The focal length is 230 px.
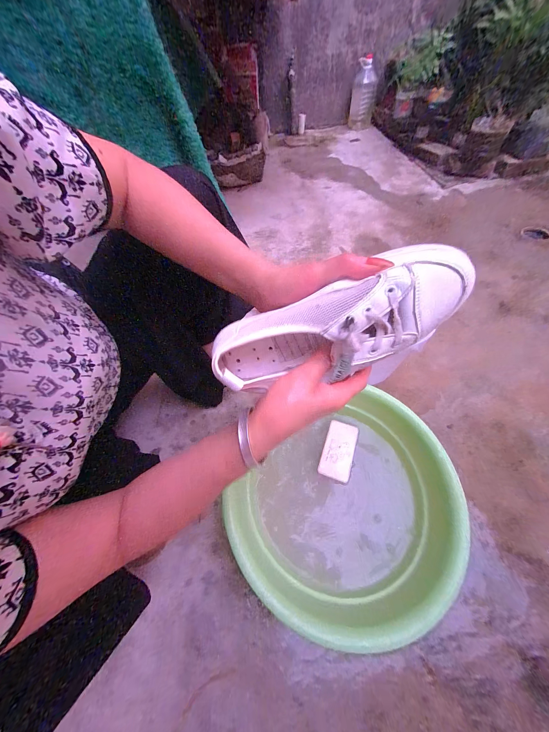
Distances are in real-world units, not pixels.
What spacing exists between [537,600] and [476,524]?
11.6 centimetres

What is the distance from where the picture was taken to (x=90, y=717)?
0.34 meters

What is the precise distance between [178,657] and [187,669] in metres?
0.02

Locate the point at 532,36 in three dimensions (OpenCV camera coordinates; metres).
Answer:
(1.259, -1.612, 1.144)

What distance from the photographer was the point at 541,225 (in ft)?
3.46

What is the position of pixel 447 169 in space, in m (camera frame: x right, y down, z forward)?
(1.007, -1.140, 1.360)

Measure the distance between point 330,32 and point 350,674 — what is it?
2.95 meters

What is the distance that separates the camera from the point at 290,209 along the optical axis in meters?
1.30

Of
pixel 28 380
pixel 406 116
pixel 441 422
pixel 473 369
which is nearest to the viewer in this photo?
pixel 28 380

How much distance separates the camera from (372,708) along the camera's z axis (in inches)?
13.27

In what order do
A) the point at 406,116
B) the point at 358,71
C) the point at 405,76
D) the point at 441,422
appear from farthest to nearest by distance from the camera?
the point at 358,71, the point at 406,116, the point at 405,76, the point at 441,422

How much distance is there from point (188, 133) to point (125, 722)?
1321 millimetres

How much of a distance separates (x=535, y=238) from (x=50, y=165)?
5.197ft

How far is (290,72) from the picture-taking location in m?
1.71

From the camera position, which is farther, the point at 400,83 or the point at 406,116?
the point at 406,116

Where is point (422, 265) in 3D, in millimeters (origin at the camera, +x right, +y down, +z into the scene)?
(111, -76, 176)

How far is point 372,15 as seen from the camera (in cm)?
160.6

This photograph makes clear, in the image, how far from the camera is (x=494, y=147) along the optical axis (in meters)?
1.21

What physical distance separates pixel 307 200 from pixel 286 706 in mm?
1672

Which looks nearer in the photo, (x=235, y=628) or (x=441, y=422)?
(x=235, y=628)

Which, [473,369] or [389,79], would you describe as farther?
[389,79]

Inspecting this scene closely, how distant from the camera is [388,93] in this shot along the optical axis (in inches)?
62.51

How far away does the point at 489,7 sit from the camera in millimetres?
1114
